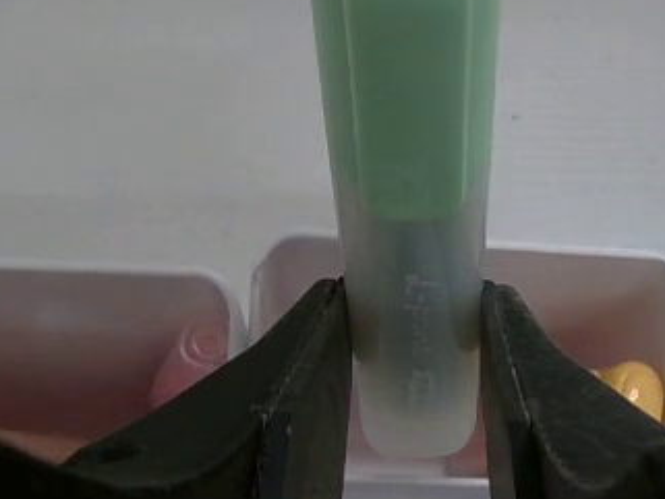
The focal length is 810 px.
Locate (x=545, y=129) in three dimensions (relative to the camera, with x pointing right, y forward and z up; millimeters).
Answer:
(90, 334, 51)

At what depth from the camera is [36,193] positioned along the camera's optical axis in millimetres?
328

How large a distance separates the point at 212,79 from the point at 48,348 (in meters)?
0.170

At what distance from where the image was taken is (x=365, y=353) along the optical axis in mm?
145

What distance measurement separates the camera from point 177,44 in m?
0.352

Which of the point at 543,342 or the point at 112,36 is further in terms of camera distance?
the point at 112,36

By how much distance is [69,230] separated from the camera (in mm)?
322

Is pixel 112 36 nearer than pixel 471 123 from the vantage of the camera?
No

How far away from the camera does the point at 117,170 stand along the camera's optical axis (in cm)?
33.1

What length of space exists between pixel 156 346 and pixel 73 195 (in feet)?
0.475

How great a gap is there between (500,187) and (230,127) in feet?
0.368

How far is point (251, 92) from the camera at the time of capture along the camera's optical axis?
0.343m

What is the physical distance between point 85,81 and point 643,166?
9.21 inches

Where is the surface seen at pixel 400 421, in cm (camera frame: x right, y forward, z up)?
(1.3, 15.6, -3.3)

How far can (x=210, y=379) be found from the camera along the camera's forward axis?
10.1cm

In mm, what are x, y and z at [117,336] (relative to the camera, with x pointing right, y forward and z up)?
(-49, 198, -20)

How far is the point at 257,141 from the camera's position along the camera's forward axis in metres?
0.334

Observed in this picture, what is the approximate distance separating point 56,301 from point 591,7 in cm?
27.7

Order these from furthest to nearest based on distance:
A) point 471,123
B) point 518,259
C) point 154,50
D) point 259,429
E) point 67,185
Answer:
point 154,50 > point 67,185 > point 518,259 > point 471,123 > point 259,429

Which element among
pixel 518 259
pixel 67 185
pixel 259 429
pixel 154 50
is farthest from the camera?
pixel 154 50

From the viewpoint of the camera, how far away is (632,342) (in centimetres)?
18.3

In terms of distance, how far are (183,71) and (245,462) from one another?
294mm

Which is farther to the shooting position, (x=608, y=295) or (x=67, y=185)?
(x=67, y=185)
